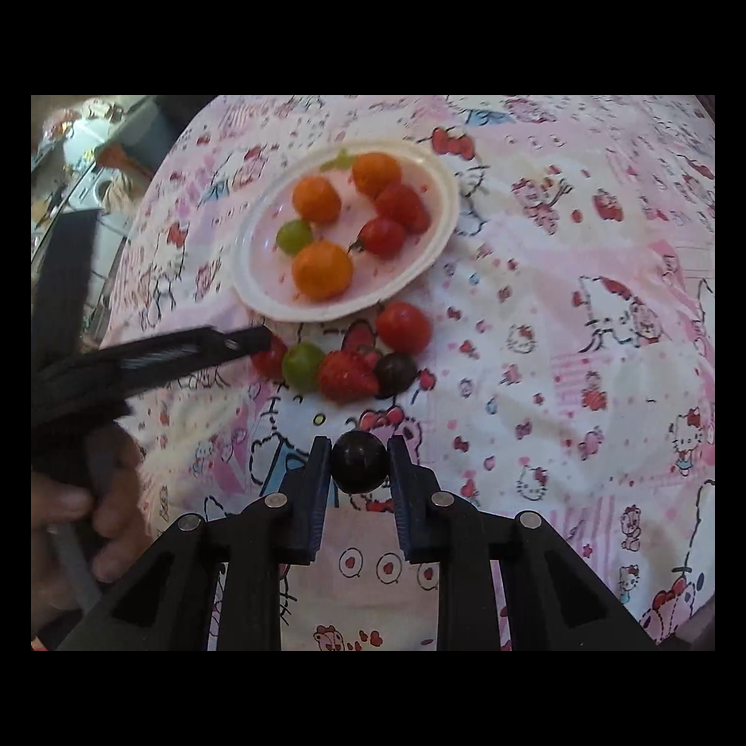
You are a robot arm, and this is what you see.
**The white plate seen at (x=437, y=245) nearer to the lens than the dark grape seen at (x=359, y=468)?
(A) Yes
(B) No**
B

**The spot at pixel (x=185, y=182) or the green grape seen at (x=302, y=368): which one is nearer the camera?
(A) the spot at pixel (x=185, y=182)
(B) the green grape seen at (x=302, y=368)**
B

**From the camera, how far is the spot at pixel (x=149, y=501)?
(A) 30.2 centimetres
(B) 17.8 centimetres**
B

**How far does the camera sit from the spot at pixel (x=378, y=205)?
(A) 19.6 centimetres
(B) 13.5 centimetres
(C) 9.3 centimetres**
A

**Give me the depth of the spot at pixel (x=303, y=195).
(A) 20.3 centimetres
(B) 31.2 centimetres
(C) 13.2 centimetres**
A

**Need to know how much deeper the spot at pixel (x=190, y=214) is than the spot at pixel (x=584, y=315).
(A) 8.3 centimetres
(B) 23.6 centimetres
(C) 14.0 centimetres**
C

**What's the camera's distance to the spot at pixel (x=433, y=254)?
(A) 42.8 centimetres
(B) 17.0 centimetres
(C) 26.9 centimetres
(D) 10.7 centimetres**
B

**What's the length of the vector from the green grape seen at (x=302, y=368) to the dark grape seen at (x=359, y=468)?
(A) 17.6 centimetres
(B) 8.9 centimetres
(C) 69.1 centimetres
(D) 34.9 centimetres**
B

